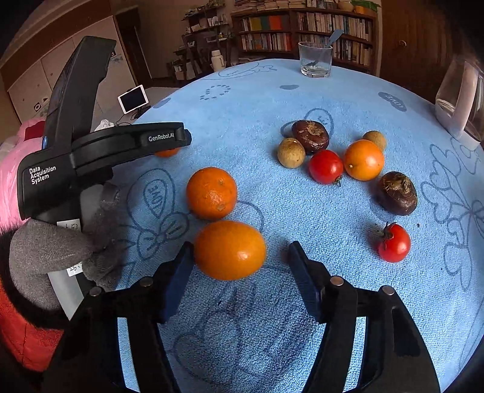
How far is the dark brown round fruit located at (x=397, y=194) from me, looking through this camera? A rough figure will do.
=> 11 centimeters.
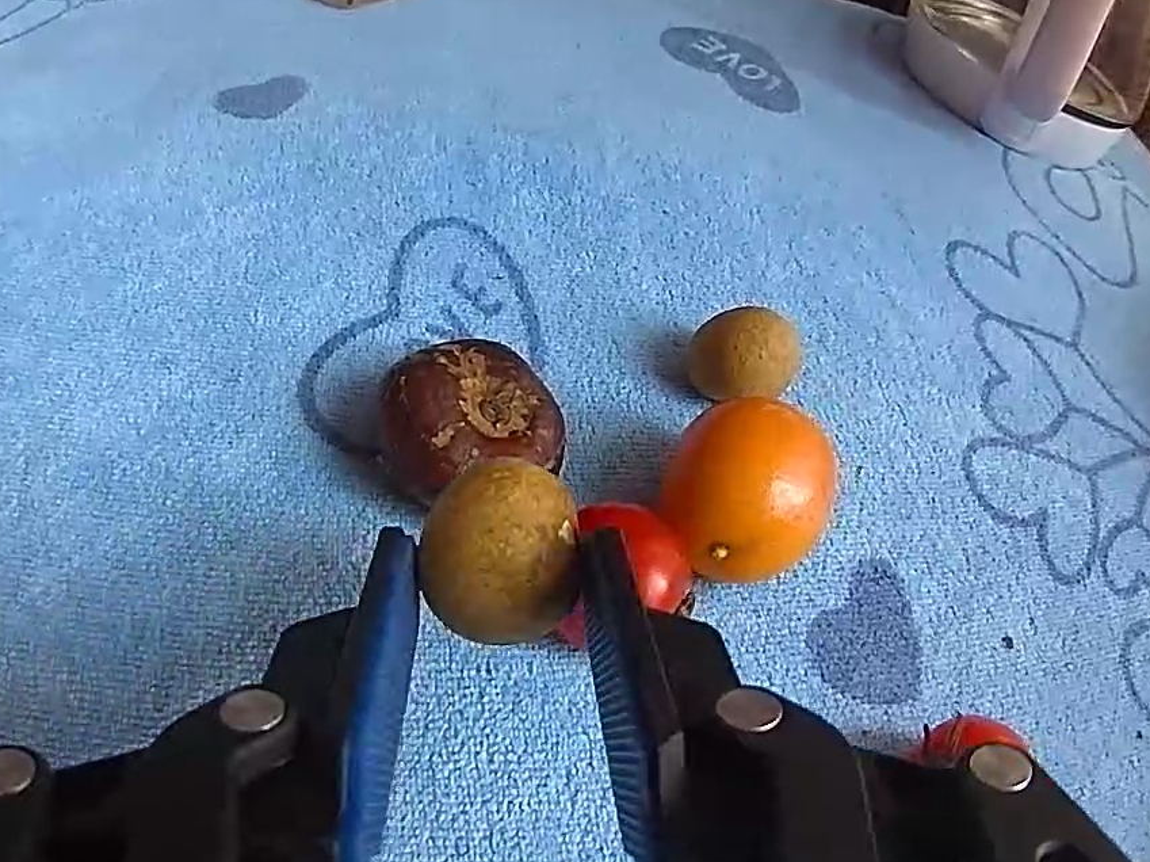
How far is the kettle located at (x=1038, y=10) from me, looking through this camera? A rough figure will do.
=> 30 centimeters.
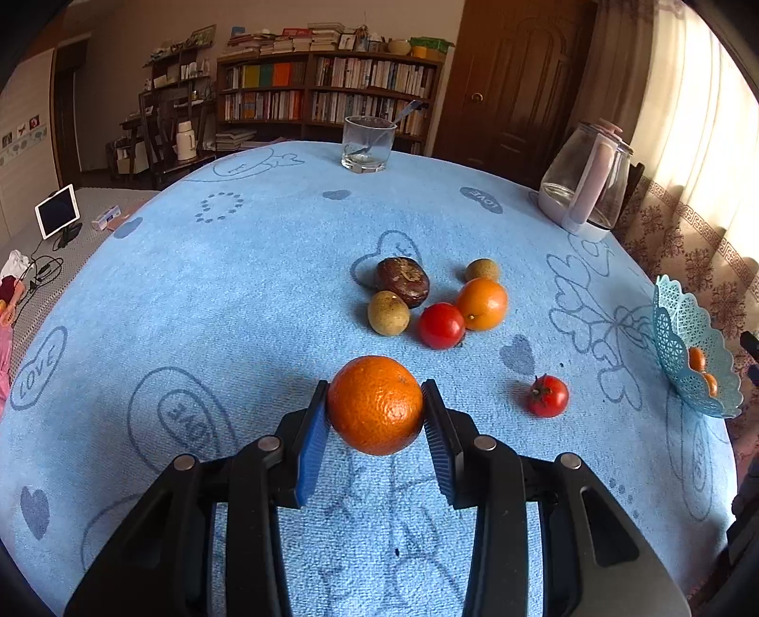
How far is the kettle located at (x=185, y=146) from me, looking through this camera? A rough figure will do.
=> 129 centimeters.
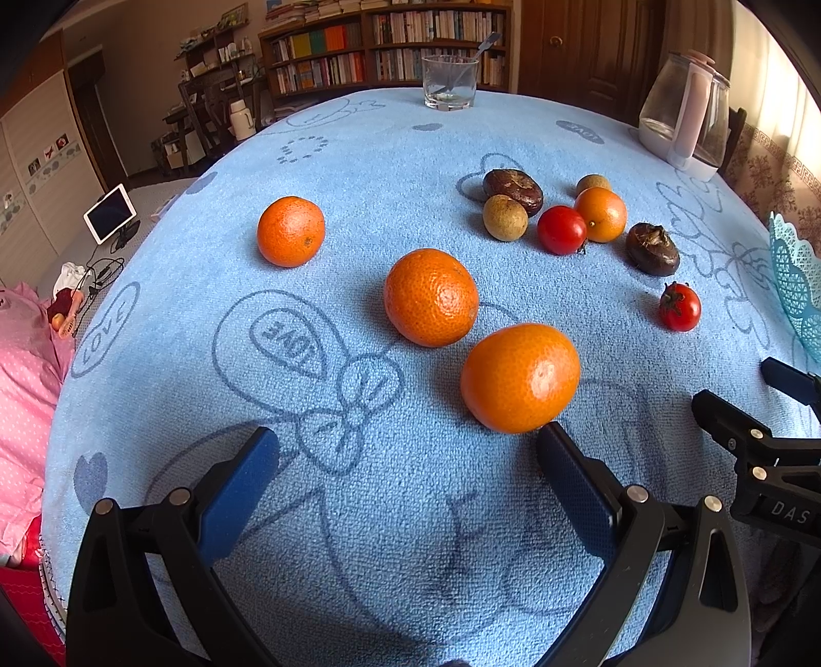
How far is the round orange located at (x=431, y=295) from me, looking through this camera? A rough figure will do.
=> 11 centimeters.
